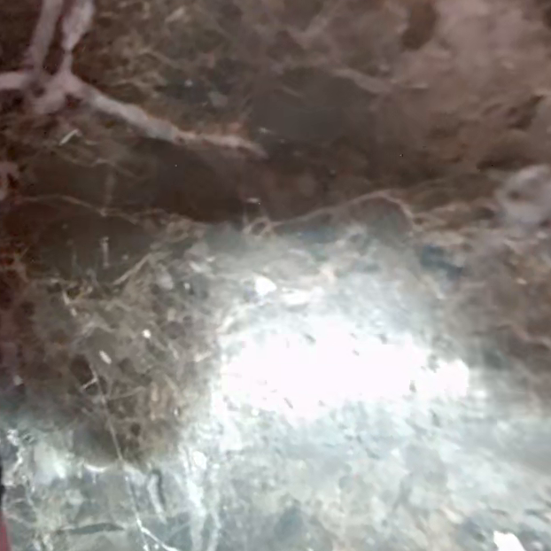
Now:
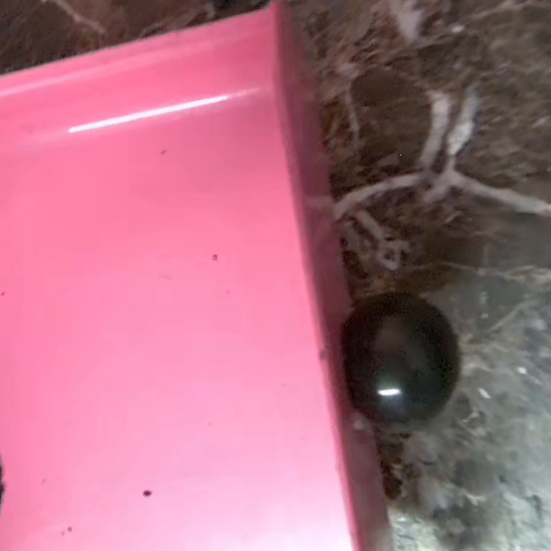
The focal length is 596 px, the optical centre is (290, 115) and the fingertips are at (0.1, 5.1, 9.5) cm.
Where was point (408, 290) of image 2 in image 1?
[13, 224]
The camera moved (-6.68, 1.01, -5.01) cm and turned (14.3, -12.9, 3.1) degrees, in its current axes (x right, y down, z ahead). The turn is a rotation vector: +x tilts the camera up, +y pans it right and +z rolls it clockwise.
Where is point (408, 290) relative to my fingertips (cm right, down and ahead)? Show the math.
In image 1: (13, 224)
Lens distortion: small
Without the rotation = (13, 224) rotated by (-14.3, 12.9, -3.1) degrees = (158, 386)
Parallax in x = 158 - 408 = -250 px
Pixels from centre = 158 - 290 = -132 px
Depth = (focal length * move right - pixels from centre * move ahead) / parallax = (596 * (-6.68) - (-132) * (-5.01)) / (-250) = (-3981.28 - 661.32) / (-250) = -4642.6 / (-250) = 18.6 cm
Right of the camera: about 3.7 cm
Down from the camera: about 5.1 cm
Offset = (right, down, depth) - fingertips = (3.7, 5.1, 18.6) - (0.1, 5.1, 9.5) = (3.6, 0.0, 9.1) cm
Between the fingers? no
